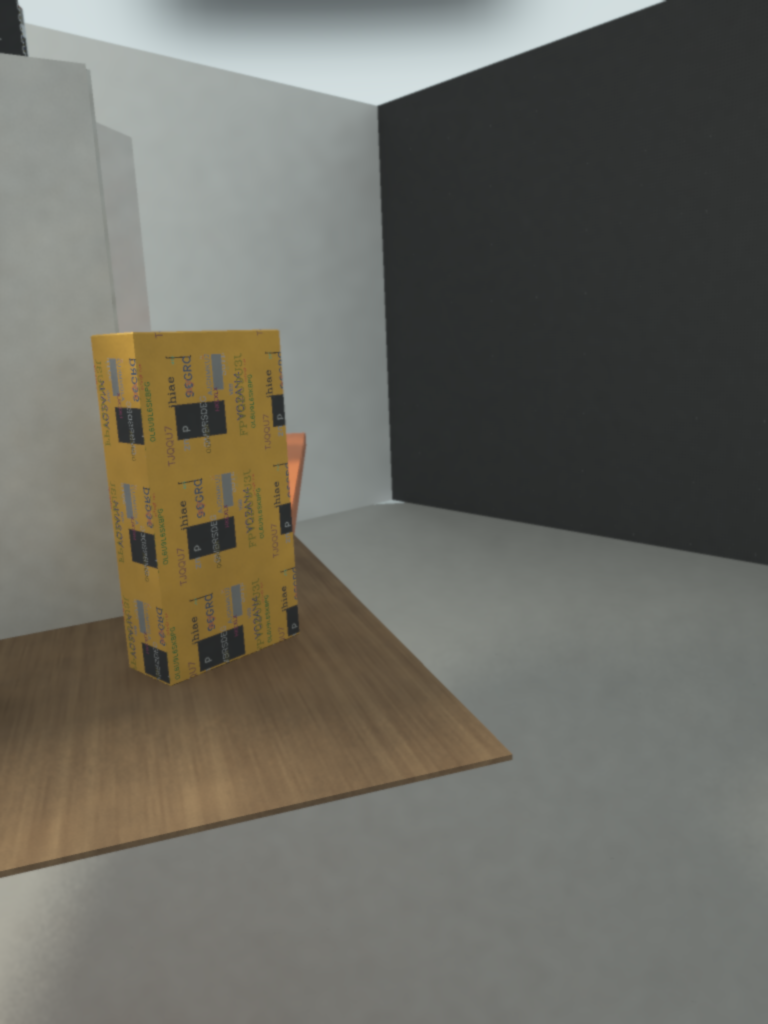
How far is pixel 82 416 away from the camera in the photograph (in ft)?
1.540

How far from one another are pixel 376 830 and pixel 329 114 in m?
4.171

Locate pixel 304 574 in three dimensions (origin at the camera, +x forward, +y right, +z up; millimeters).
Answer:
(577, -59, -47)

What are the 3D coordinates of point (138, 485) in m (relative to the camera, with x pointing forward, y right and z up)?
(0.377, -0.120, 0.013)

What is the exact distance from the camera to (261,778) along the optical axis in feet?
1.006

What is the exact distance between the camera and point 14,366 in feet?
1.467

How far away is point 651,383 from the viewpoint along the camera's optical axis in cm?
378.8

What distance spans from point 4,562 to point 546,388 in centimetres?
400.3

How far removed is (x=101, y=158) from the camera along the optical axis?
1029 millimetres

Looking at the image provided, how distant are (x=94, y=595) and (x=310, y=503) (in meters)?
4.354

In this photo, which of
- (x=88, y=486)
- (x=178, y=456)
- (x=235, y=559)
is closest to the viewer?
(x=178, y=456)

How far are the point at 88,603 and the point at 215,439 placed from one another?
0.551 feet

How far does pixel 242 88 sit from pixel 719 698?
12.510 feet

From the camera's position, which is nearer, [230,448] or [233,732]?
[233,732]

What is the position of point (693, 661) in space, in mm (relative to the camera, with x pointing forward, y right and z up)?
(2544, 1022, -494)

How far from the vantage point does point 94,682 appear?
40.2 centimetres

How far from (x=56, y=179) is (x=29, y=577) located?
234 millimetres

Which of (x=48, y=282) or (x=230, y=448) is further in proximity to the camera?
(x=48, y=282)

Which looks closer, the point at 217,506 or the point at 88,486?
the point at 217,506

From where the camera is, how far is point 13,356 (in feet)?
1.463

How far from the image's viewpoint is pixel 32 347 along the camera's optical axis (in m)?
0.450

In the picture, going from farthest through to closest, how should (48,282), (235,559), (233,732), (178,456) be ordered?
(48,282)
(235,559)
(178,456)
(233,732)

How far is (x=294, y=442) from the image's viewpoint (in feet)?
4.527
